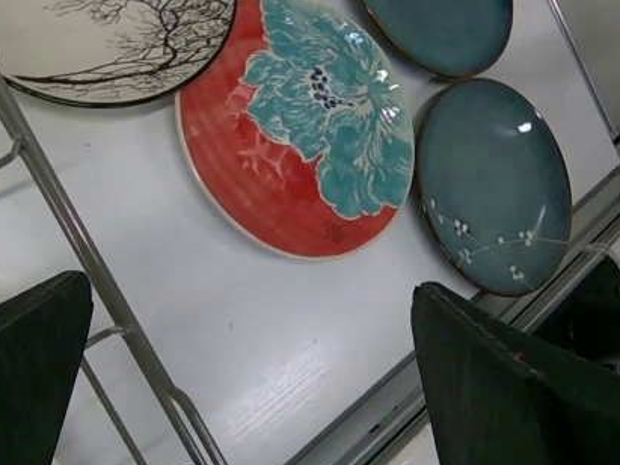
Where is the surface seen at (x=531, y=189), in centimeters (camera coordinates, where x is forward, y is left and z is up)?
(61.4, -22.4, 4.4)

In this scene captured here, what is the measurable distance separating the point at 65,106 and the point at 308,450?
0.307 m

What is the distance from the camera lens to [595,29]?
0.764 metres

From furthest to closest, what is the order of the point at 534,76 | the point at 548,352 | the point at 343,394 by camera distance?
the point at 534,76 → the point at 343,394 → the point at 548,352

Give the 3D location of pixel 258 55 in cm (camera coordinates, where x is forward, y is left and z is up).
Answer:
(46.7, 4.1, 14.1)

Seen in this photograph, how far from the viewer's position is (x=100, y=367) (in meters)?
0.379

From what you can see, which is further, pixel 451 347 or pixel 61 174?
pixel 61 174

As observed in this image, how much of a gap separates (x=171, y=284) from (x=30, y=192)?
0.366 ft

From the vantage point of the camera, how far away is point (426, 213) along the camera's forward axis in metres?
0.519

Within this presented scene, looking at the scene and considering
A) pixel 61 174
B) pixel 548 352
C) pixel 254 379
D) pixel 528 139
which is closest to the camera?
pixel 548 352

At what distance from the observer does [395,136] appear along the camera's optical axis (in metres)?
0.519

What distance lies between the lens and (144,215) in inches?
16.13

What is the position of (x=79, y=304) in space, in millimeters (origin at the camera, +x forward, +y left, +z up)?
(140, 56, -17)

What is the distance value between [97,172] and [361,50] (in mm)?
249

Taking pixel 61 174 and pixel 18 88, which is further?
pixel 61 174

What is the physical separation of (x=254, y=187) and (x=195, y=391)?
15.3 cm

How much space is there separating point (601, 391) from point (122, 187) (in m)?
0.369

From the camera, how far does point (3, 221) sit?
0.360 m

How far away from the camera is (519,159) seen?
61.1 centimetres

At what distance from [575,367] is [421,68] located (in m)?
0.521

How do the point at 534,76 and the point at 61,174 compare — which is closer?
the point at 61,174

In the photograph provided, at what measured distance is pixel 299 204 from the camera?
46.4cm

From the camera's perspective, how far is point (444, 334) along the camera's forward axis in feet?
0.402
